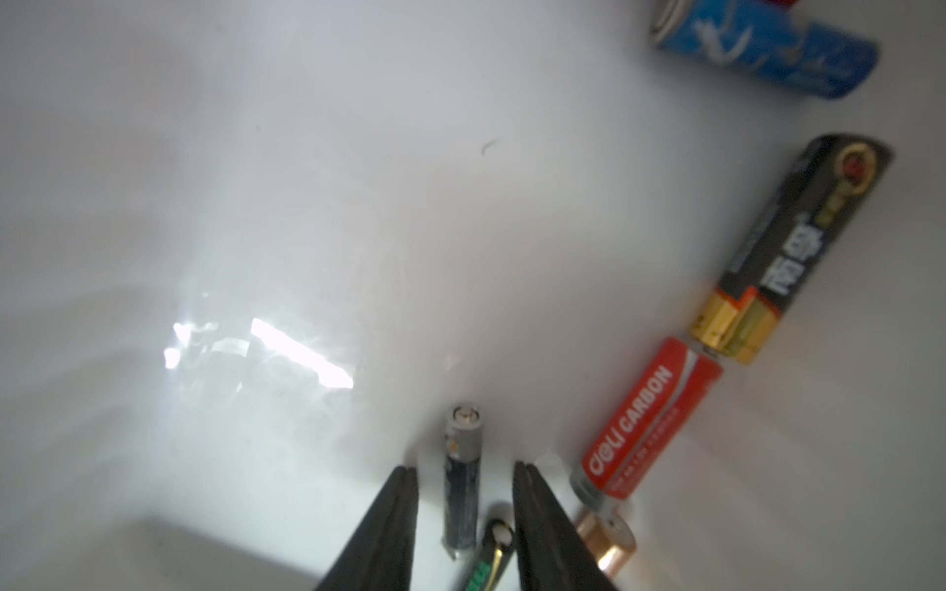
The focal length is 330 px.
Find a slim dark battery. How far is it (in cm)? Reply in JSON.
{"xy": [461, 486], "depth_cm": 9.0}
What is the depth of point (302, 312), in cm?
8.2
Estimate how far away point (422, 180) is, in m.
0.074
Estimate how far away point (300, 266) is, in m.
0.078
